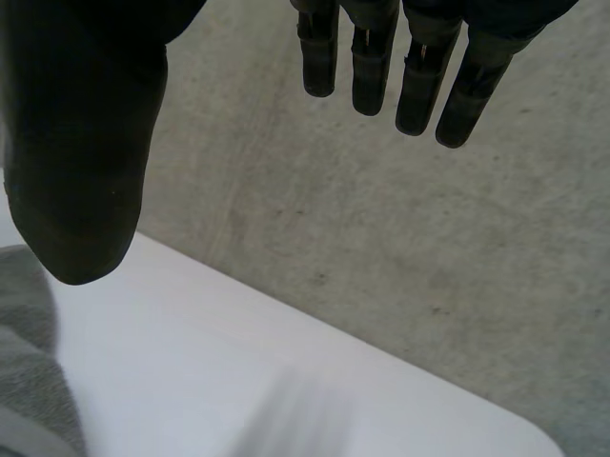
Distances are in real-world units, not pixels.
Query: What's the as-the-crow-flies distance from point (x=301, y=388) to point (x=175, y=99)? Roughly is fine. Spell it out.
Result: fifty-four centimetres
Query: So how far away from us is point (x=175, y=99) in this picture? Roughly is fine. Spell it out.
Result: sixty-nine centimetres
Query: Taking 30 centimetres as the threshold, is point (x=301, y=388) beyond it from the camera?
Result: yes
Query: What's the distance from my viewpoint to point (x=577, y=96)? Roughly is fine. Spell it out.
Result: fifty-three centimetres
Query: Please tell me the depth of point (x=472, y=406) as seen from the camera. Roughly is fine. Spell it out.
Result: fifty-eight centimetres
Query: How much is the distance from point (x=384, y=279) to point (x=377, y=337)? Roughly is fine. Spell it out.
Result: eleven centimetres
